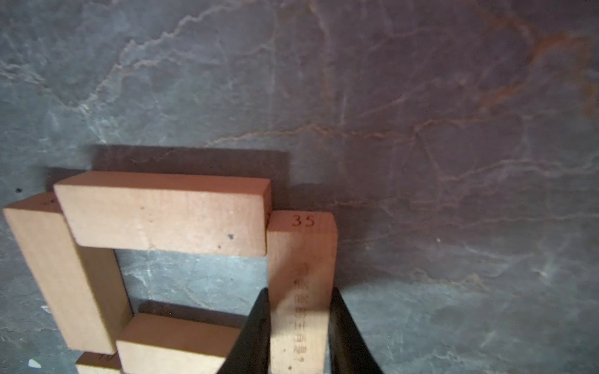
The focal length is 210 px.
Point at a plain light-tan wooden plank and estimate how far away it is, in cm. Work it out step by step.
Location: (128, 211)
Endpoints: (62, 207), (267, 218)
Span in the image = sqrt((267 - 62)**2 + (218 - 207)**2) = 205 px
Actual span ~ 7.6 cm
Distance from the camera = focal length * actual span / span in the image = 210 * 7.6 / 205 = 7.8 cm
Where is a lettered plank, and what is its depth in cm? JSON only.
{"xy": [300, 232], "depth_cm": 7.3}
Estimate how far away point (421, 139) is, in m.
0.073
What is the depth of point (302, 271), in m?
0.078
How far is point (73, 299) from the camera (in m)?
0.093
